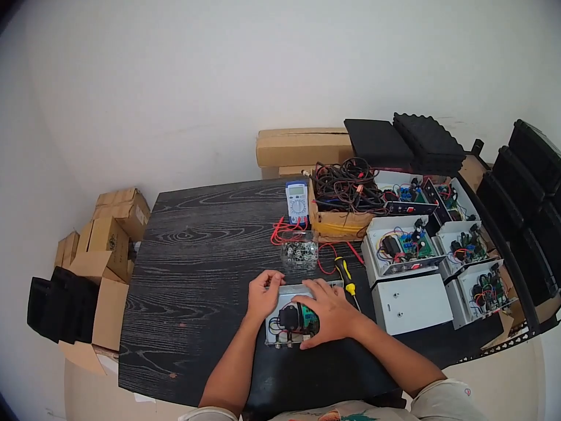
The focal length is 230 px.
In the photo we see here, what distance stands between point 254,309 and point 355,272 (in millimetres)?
294

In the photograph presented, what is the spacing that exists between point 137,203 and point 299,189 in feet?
3.99

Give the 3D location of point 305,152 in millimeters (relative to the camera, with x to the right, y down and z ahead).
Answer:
(114, -268, 1019)

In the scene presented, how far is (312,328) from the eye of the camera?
0.47 meters

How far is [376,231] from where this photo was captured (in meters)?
0.58

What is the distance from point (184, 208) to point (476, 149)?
1.40 m

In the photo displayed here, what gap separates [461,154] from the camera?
582 mm

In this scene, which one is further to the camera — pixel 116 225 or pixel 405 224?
pixel 116 225

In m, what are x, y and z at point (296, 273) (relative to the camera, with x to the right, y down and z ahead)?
(0.044, 0.175, 0.609)

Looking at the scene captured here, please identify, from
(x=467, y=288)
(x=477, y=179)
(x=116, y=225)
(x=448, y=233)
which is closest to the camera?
(x=467, y=288)

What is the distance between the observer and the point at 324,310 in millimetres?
438

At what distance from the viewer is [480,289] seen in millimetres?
399

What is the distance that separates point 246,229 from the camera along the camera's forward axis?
2.363 ft

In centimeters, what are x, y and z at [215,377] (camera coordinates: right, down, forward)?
(-14.5, 35.2, 36.8)

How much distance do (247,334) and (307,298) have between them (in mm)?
161

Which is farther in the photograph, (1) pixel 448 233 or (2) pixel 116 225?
(2) pixel 116 225

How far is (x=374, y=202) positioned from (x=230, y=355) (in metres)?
0.52

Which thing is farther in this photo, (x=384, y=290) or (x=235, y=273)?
(x=235, y=273)

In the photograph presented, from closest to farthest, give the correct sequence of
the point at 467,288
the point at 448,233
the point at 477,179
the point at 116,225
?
1. the point at 467,288
2. the point at 448,233
3. the point at 477,179
4. the point at 116,225

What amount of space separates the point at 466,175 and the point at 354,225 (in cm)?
66.1

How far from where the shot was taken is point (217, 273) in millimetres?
621

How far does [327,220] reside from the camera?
0.59 meters

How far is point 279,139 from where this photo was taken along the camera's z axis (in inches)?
41.56
